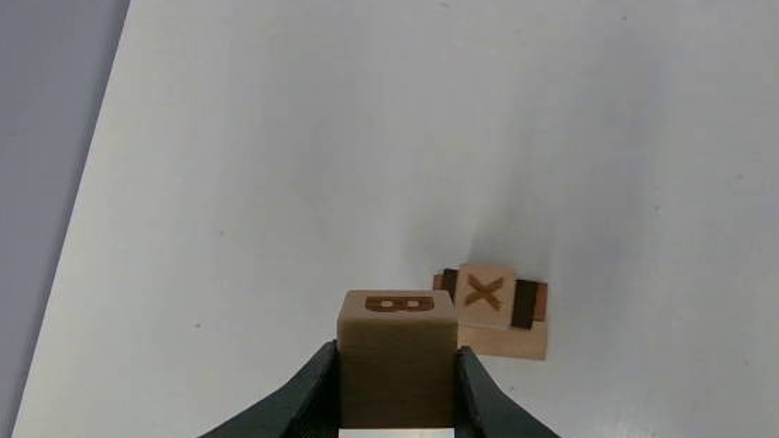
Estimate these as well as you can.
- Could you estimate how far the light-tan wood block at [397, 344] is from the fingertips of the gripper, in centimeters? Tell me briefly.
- About 1.4 cm.
